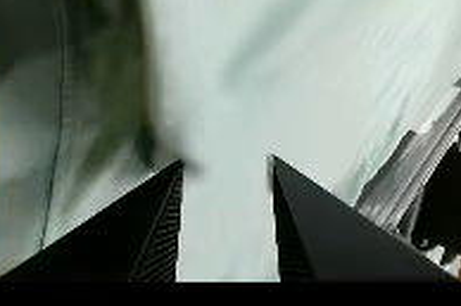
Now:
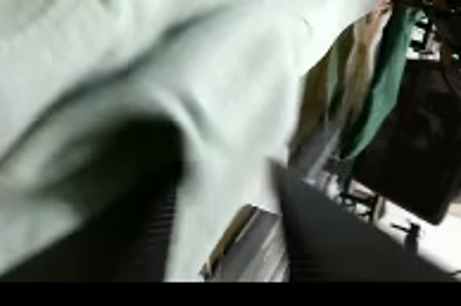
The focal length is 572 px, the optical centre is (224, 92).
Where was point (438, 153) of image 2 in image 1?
out of view
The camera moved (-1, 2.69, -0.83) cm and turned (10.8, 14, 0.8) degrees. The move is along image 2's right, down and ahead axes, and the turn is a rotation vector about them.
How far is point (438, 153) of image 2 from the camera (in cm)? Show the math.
Match in image 1: out of view, so can't triangulate
Depth by eye ≈ 171.0 cm
